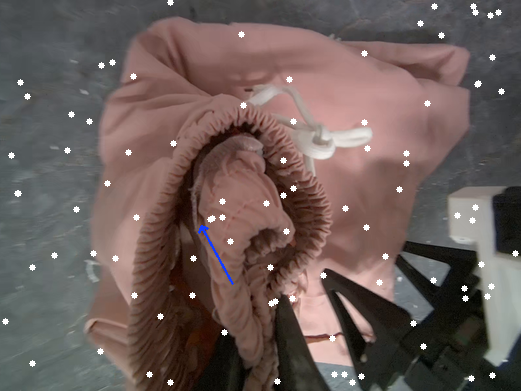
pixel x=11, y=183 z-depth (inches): 8
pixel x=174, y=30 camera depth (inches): 7
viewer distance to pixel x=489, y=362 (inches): 5
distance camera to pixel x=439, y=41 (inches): 8
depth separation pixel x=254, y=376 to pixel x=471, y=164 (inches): 7
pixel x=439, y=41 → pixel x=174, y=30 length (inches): 10
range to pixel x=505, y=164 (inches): 10
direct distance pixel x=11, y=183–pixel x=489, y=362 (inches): 15
